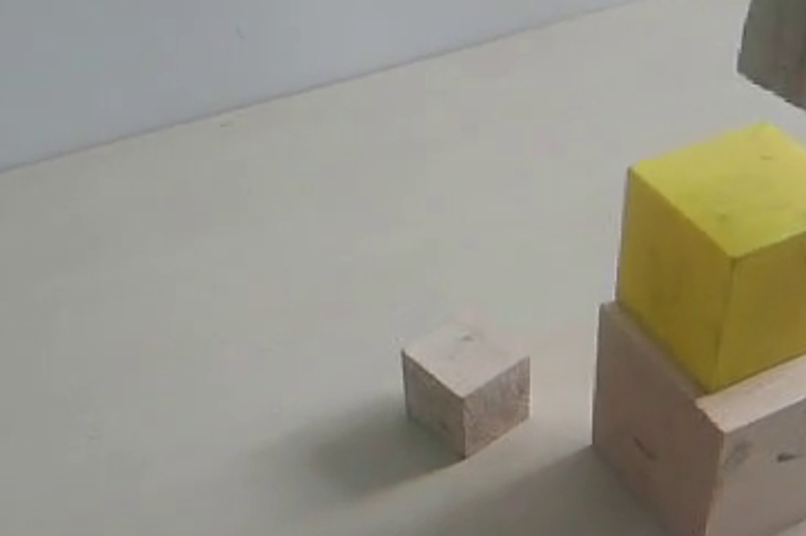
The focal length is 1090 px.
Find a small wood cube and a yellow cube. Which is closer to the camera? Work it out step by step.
Small wood cube: at (466, 385), depth: about 44.8 cm
Yellow cube: at (742, 230), depth: about 35.2 cm
Comparison: 35.2 < 44.8
Closer: yellow cube
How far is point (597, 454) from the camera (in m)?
0.473
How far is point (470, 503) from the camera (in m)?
0.455
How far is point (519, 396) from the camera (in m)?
0.473
